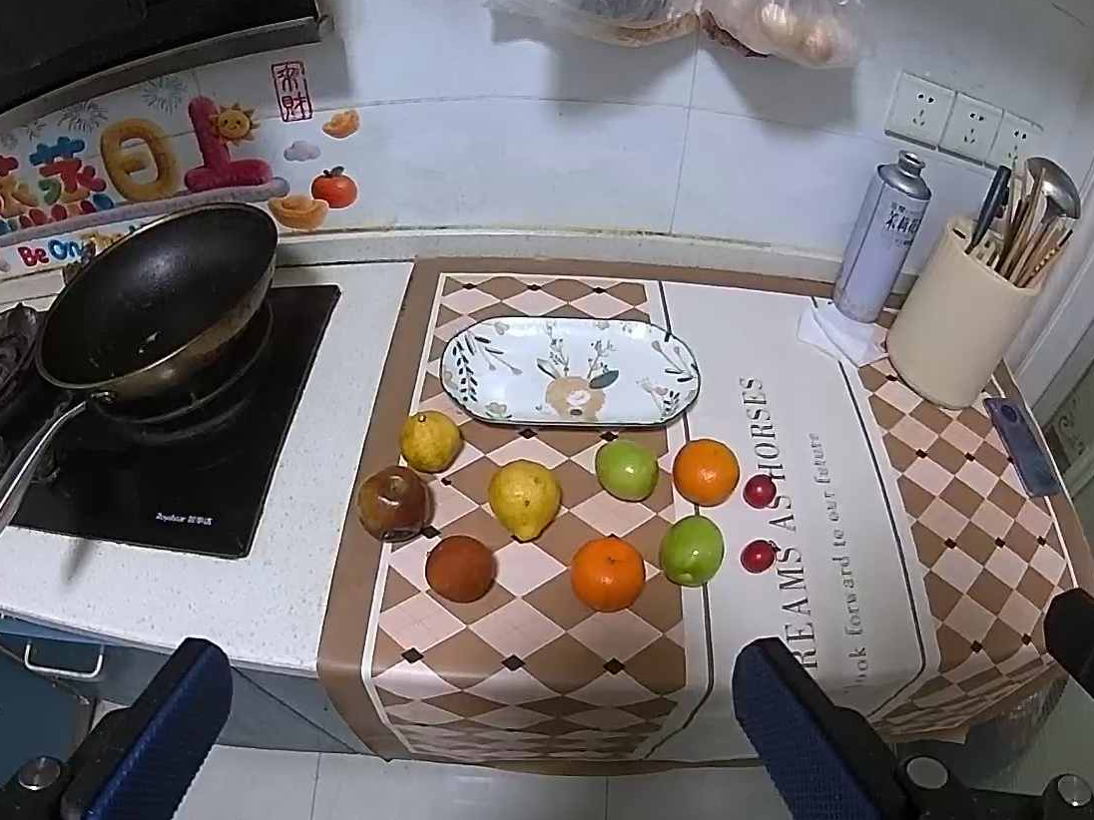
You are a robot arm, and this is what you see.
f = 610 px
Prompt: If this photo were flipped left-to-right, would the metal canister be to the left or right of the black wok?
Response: left

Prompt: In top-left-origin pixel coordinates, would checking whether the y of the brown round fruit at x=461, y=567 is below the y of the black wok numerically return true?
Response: no

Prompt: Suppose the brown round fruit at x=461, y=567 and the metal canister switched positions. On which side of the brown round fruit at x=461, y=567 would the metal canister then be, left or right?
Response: left

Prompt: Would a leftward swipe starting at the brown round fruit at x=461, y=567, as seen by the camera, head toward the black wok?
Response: yes

